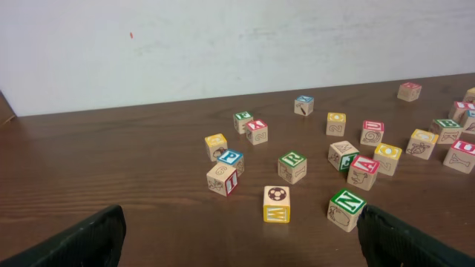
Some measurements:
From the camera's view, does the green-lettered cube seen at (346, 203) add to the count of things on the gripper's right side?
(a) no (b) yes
b
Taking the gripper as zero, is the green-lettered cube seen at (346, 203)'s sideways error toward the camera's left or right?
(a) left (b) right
b
